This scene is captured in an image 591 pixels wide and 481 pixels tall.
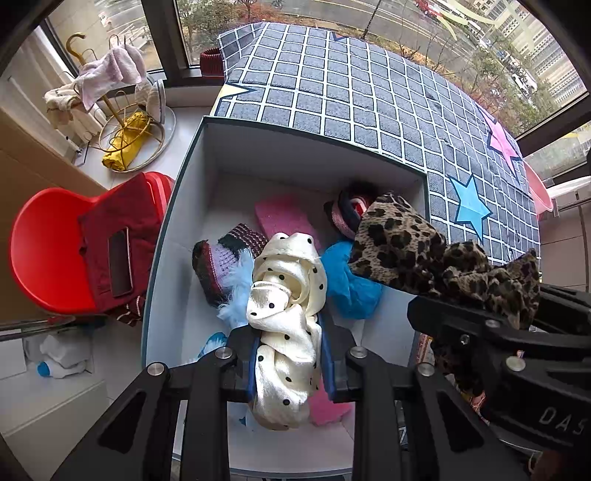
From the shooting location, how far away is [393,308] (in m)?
0.200

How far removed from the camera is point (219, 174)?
24.6cm

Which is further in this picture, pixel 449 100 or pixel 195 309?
pixel 449 100

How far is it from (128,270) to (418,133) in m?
0.664

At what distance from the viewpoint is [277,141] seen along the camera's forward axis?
0.179 metres

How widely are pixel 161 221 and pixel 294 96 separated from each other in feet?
1.300

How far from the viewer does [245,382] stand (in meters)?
0.067

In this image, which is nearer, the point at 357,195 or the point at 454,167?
the point at 357,195

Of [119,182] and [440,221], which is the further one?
[119,182]

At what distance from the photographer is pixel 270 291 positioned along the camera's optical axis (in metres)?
0.097

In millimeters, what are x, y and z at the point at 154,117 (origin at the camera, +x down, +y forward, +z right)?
(-565, 696, -569)

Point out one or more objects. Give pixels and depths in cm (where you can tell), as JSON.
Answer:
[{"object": "pink cloth", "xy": [284, 218], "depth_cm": 23.6}, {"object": "phone", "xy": [120, 262], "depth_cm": 44.0}, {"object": "blue cloth", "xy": [347, 281], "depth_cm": 20.5}, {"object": "cream polka-dot scarf", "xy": [286, 314], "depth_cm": 9.1}, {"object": "open white box", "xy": [295, 155], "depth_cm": 19.6}, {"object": "red chair", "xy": [44, 244]}]

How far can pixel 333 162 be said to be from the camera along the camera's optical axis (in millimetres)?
197

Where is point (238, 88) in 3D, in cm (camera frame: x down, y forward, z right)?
(-24.7, 27.0, -7.8)

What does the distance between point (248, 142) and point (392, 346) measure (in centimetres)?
22.8

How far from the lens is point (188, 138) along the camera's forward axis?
0.844m

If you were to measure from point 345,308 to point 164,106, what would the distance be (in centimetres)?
98.6

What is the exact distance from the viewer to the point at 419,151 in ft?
0.985
